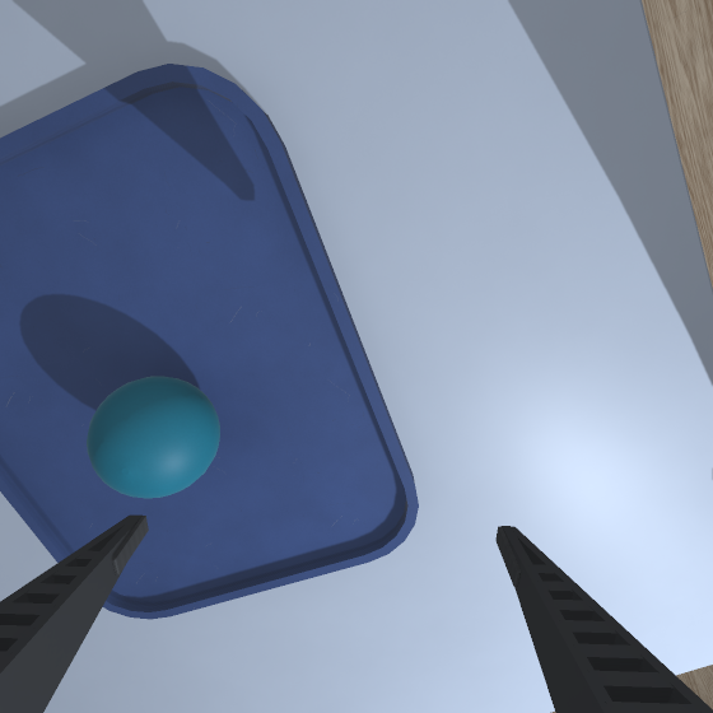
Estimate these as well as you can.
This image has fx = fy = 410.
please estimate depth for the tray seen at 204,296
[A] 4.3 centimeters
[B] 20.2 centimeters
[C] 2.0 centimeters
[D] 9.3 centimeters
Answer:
B
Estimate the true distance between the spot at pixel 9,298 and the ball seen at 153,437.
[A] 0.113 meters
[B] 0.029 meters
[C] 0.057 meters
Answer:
A
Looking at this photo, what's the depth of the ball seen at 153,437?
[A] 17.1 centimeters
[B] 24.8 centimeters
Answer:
A
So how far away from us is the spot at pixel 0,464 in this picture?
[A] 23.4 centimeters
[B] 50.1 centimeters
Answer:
A
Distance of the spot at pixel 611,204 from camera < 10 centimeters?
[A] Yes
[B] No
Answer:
B
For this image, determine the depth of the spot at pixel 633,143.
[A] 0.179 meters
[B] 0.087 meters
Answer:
A
